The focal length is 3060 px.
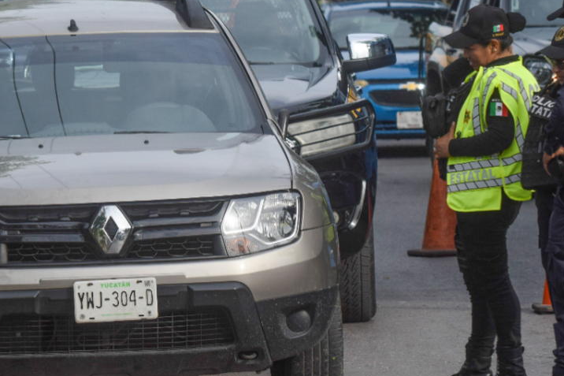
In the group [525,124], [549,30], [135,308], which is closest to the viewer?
[135,308]

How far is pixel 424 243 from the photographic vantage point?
22348 millimetres

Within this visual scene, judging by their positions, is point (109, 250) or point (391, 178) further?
point (391, 178)

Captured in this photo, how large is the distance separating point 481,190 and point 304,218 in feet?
5.11

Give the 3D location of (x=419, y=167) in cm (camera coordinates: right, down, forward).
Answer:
(152, -23, 3395)

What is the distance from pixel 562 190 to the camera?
41.2 feet

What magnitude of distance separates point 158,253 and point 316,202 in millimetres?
877

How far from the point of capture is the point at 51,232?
11.4 meters

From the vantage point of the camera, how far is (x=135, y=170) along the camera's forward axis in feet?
38.5

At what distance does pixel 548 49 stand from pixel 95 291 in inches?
114

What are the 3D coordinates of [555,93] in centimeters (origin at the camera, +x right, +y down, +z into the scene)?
(114, -39, 1282)

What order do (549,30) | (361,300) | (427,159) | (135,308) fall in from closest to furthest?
(135,308) → (361,300) → (549,30) → (427,159)

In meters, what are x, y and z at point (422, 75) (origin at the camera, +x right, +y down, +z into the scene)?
(1.59, -1.27, 34.60)

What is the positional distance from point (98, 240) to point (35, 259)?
250 millimetres

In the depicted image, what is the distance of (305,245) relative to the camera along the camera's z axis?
11.8 metres

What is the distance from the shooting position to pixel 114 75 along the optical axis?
13.7m

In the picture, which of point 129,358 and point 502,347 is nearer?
point 129,358

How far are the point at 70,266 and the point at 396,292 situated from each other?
819 centimetres

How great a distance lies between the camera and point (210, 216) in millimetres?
11537

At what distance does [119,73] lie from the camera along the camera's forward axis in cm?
1372

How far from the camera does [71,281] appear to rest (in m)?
11.2

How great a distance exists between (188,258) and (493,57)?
2495 mm
